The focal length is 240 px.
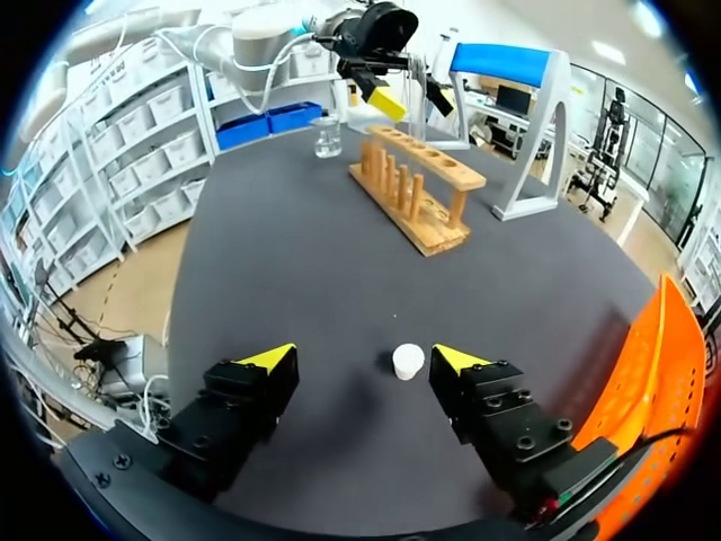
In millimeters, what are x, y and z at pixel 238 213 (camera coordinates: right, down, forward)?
(-199, -78, 332)

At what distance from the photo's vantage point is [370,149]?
321 mm

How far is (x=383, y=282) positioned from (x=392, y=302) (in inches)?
0.98

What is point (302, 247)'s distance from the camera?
268mm

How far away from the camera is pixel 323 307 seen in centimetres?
21.0

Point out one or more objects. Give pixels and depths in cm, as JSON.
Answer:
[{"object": "stopper", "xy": [408, 361], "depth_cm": 14.5}]

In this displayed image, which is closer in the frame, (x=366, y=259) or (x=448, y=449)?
(x=448, y=449)

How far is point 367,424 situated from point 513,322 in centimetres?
15.4

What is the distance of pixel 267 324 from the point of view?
198 mm

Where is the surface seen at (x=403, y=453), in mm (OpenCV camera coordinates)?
(26, 128, 120)

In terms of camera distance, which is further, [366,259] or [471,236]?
[471,236]

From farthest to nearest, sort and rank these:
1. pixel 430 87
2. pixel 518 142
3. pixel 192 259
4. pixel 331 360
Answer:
pixel 518 142, pixel 192 259, pixel 430 87, pixel 331 360

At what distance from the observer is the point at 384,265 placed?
0.799 ft

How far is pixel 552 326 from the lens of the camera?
6.85 inches

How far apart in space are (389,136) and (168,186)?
230.2 cm

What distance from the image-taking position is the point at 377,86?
0.626 feet

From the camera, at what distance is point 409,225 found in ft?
0.883

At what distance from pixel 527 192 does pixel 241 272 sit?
48.3 cm
